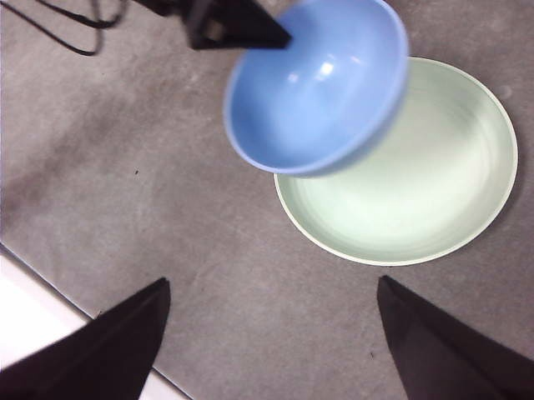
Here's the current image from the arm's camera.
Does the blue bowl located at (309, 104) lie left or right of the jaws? Right
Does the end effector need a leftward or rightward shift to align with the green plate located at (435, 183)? Right
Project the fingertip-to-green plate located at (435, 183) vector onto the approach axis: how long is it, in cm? 20.3 centimeters
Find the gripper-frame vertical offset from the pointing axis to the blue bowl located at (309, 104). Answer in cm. Up 3.3 centimeters
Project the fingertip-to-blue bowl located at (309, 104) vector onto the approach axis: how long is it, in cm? 21.0 centimeters
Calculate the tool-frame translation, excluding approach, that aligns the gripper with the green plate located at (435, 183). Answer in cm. Right 13.8 centimeters, down 3.3 centimeters
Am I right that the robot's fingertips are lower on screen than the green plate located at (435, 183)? Yes
